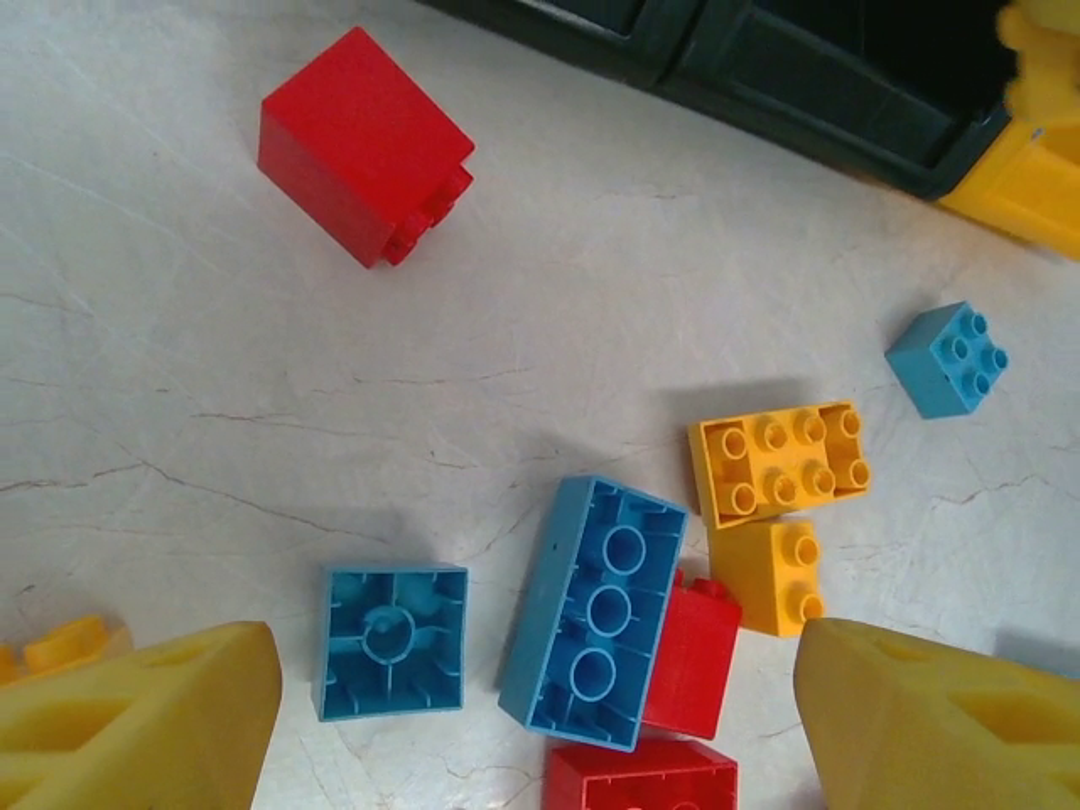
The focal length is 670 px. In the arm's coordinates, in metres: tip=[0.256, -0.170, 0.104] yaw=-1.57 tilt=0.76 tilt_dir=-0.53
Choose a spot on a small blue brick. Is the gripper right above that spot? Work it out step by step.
Small blue brick: pixel (395, 620)
Going straight down, the gripper lands at: (401, 605)
Gap right in the picture: about -0.001 m
Gap up in the picture: about -0.003 m
Picture right, in the arm's axes = (cos(yaw), sin(yaw)) = (cos(-1.57), sin(-1.57)) = (0.001, -1.000)
Picture up, in the arm's axes = (-sin(yaw), cos(yaw)) = (1.000, 0.001)
Move = gap right * picture right + gap up * picture up = -0.001 * (0.001, -1.000) + (-0.003) * (1.000, 0.001) = (-0.003, 0.001) m
New position = tip + move = (0.256, -0.170) + (-0.003, 0.001) = (0.253, -0.169) m
Distance to move = sqrt((-0.003)^2 + 0.001^2) = 0.003 m
Lined up (within 0.02 m)? 0.003 < 0.02, so yes
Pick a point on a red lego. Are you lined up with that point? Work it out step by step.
Red lego: pixel (361, 151)
Going straight down, the gripper lands at: (401, 605)
Gap right in the picture: about -0.018 m
Gap up in the picture: about 0.102 m
Picture right, in the arm's axes = (cos(yaw), sin(yaw)) = (cos(-1.57), sin(-1.57)) = (0.001, -1.000)
Picture up, in the arm's axes = (-sin(yaw), cos(yaw)) = (1.000, 0.001)
Move = gap right * picture right + gap up * picture up = -0.018 * (0.001, -1.000) + 0.102 * (1.000, 0.001) = (0.102, 0.018) m
New position = tip + move = (0.256, -0.170) + (0.102, 0.018) = (0.358, -0.152) m
Distance to move = sqrt(0.102^2 + 0.018^2) = 0.104 m
Lined up (within 0.02 m)? 0.104 >= 0.02, so no
